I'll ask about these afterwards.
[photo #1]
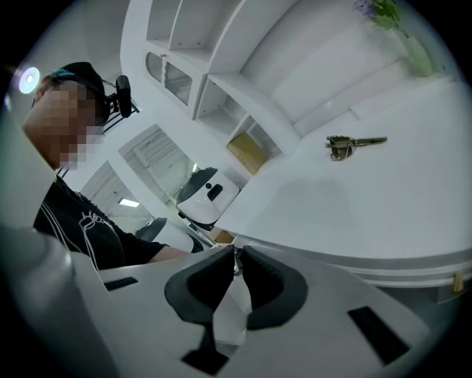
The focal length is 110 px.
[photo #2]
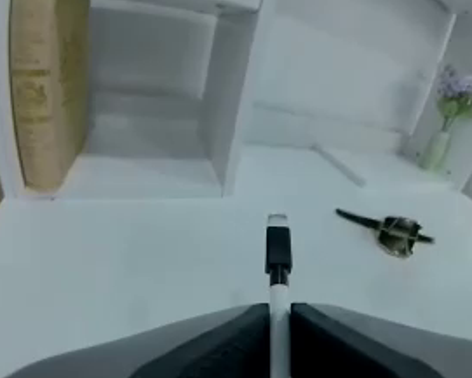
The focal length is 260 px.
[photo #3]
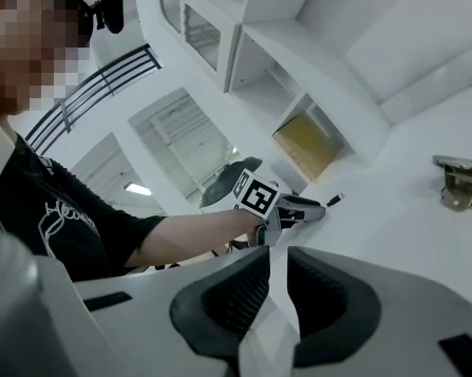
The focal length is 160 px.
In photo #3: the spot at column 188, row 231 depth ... 347 millimeters
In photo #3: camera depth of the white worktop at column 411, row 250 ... 112 millimeters
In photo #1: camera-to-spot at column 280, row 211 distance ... 253 millimeters
